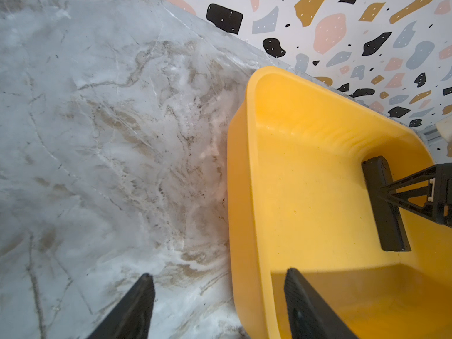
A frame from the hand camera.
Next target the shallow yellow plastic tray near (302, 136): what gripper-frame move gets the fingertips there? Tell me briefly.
Shift 4.7 inches right, 0.1 inches up and 7.9 inches forward.
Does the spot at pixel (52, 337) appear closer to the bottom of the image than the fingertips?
Yes.
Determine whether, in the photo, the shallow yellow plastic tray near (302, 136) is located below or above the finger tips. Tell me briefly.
In the photo, the shallow yellow plastic tray near (302, 136) is above the finger tips.
